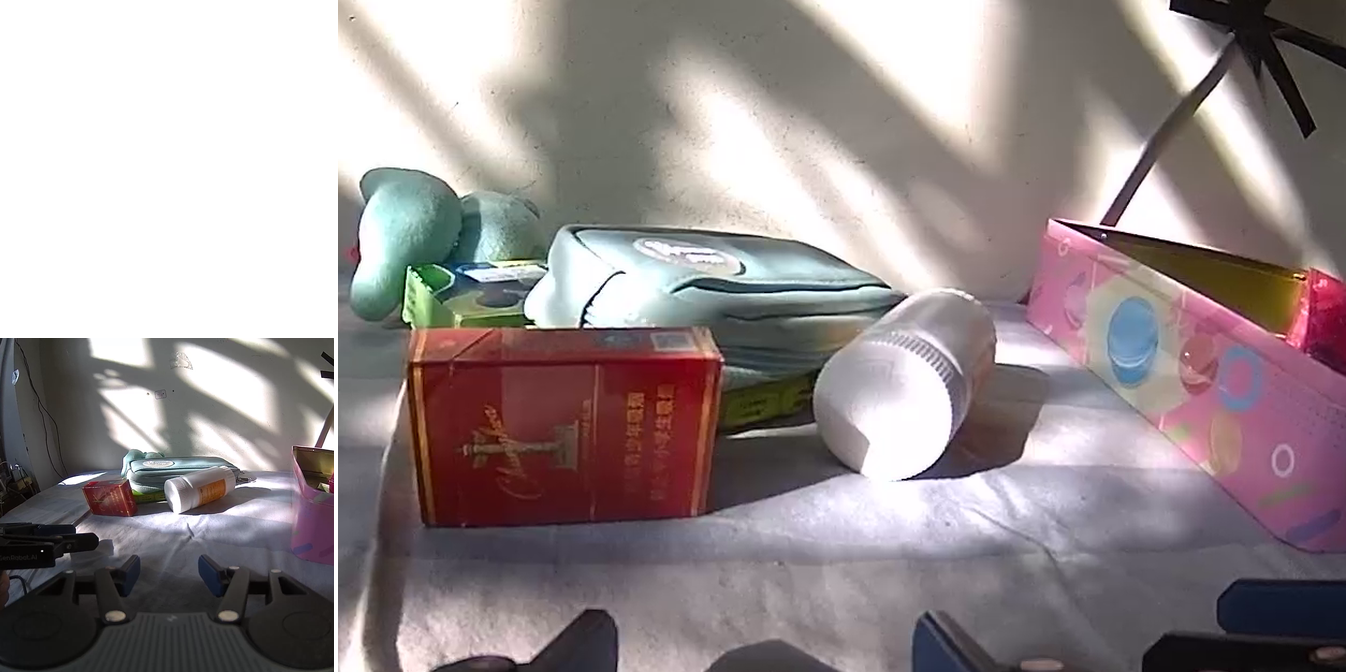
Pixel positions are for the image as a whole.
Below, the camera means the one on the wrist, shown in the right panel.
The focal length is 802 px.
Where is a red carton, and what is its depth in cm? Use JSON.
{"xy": [565, 426], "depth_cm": 22.1}
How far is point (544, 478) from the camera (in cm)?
22.7
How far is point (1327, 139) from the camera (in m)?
0.538
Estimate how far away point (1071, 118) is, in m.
0.498
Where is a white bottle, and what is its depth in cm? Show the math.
Location: (906, 382)
Edges: (850, 341), (966, 418)
Size in the image = √((966 − 850)² + (418 − 341)²) = 139 px
True size ≈ 4.8 cm
Depth = focal length × true size ÷ size in the image = 802 × 4.8 ÷ 139 = 27.7 cm
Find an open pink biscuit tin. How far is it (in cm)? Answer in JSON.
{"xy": [1308, 428], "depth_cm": 25.9}
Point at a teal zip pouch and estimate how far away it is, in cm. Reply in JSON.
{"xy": [708, 278], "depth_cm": 27.6}
